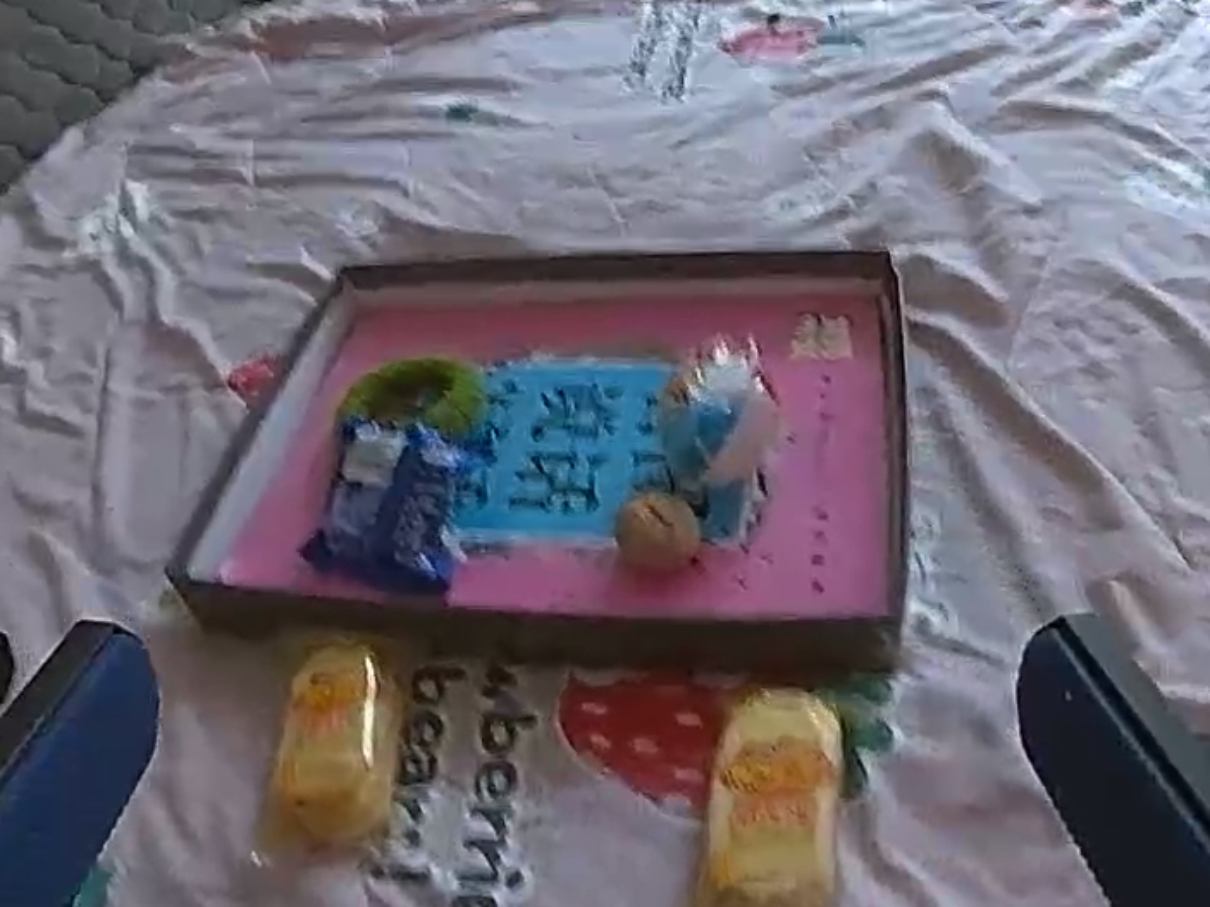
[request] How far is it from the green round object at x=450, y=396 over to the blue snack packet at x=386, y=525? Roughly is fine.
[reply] 84 millimeters
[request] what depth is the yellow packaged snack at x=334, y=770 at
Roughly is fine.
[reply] 337 millimeters
